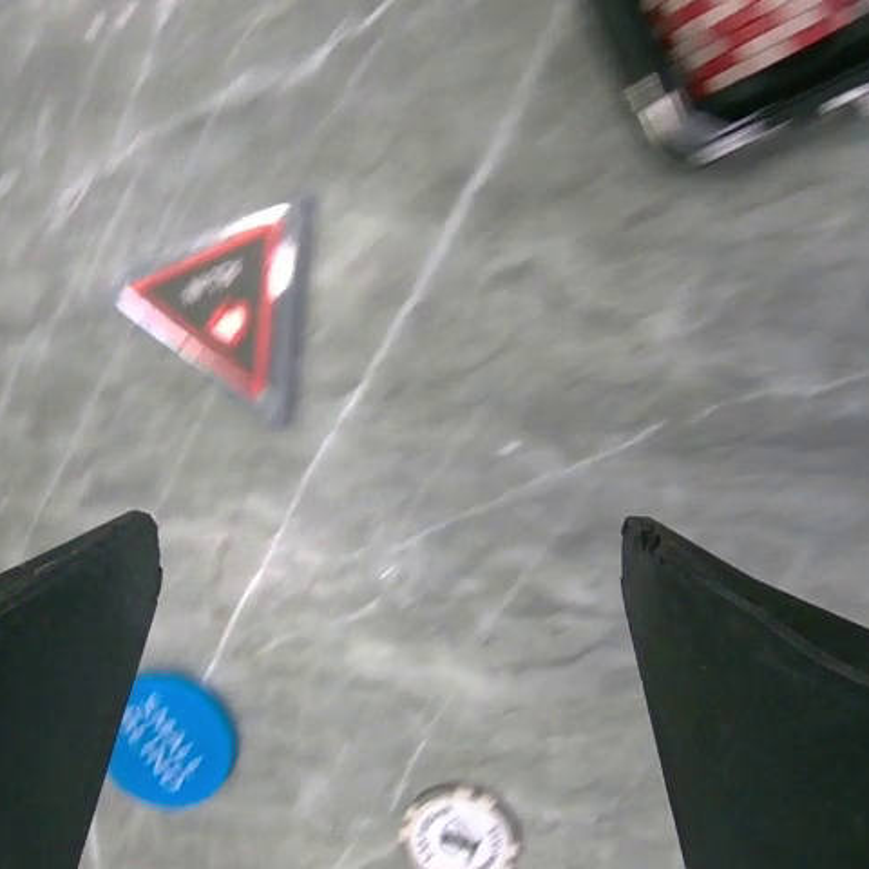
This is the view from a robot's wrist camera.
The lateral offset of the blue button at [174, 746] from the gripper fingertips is 3.1 inches to the left.
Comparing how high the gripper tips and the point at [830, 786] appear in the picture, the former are higher.
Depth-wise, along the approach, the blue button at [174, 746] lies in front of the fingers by 0.3 inches.
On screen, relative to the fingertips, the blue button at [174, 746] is lower.
